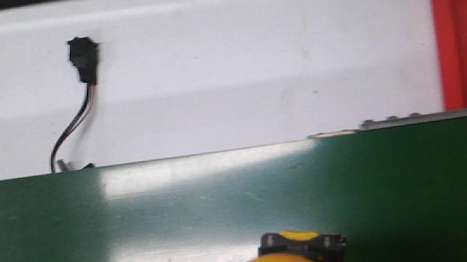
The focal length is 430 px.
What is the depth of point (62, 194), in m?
0.29
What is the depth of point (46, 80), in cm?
39.0
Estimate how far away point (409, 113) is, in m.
0.34
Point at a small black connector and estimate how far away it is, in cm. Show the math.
Pixel: (82, 55)
Edges: (82, 38), (82, 81)
Span in the image = 81 − 38 = 43 px
Actual span ≈ 3.7 cm
Distance = focal length × actual span / span in the image = 430 × 3.7 / 43 = 37.0 cm
